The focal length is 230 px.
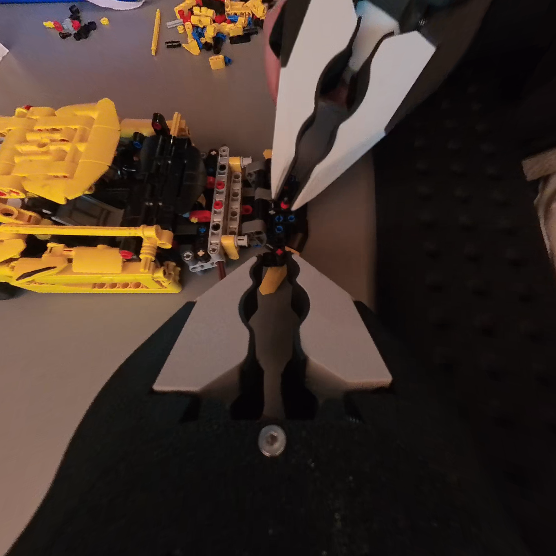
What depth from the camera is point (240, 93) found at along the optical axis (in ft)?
0.763

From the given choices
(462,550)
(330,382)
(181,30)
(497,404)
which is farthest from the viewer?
(181,30)

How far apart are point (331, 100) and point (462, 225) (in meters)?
0.125

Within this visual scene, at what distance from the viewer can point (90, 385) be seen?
0.145m

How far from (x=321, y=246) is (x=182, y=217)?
9.7cm

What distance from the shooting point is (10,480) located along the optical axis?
130 mm

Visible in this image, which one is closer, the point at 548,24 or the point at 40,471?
the point at 40,471

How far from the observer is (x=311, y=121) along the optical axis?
0.131 metres

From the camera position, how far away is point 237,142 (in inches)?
8.28

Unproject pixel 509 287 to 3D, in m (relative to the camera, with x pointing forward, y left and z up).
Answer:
(0.134, -0.133, -0.005)

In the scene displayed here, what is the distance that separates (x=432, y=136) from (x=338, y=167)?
10.0cm

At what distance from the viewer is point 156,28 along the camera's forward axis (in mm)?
272

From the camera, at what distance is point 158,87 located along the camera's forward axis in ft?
0.794

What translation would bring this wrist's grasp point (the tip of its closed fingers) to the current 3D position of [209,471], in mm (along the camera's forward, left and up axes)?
(-107, 13, -52)

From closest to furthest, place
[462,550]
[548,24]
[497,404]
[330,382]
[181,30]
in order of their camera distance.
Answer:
[462,550] → [330,382] → [497,404] → [548,24] → [181,30]

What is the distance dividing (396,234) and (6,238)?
222 millimetres

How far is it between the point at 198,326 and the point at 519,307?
0.556 ft

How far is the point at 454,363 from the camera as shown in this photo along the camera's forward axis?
0.122 m

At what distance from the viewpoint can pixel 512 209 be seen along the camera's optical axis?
0.151m

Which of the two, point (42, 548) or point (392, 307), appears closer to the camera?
point (42, 548)

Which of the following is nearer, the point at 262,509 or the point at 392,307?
the point at 262,509

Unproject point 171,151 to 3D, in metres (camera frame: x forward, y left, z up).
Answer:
(0.149, 0.068, 0.081)

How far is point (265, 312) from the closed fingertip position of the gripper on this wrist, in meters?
0.038

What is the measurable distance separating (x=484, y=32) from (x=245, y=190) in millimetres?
257

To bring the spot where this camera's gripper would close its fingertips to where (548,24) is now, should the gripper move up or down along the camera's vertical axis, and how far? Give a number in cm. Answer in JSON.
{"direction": "up", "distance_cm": 19.2}

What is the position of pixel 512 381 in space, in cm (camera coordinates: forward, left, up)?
(11.7, -11.8, -5.2)

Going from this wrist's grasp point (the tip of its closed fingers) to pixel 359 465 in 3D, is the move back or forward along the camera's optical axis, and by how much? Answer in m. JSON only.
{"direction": "back", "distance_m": 0.106}
